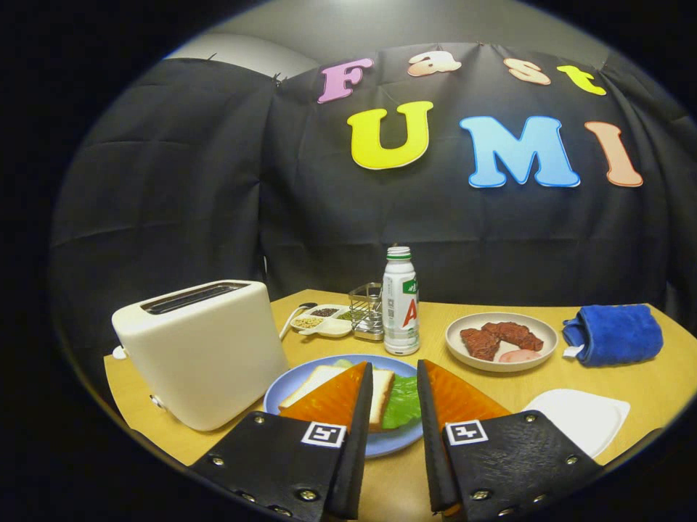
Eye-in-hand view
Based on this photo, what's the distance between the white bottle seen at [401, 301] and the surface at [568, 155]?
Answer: 71.8 centimetres
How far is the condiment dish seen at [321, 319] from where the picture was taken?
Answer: 53.1 centimetres
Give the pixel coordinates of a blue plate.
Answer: [272, 400]
